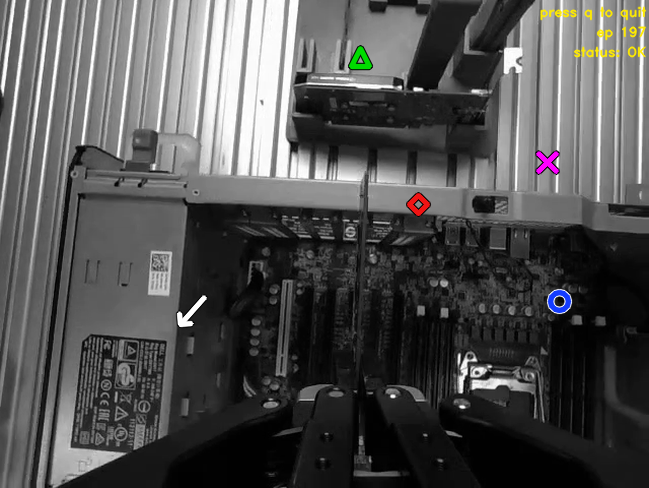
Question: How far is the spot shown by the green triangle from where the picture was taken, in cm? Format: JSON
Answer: {"answer_cm": 39.8}

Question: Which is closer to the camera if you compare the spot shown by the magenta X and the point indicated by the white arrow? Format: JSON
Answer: {"answer": "point indicated by the white arrow"}

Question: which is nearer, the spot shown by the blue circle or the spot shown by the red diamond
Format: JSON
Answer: {"answer": "spot shown by the red diamond"}

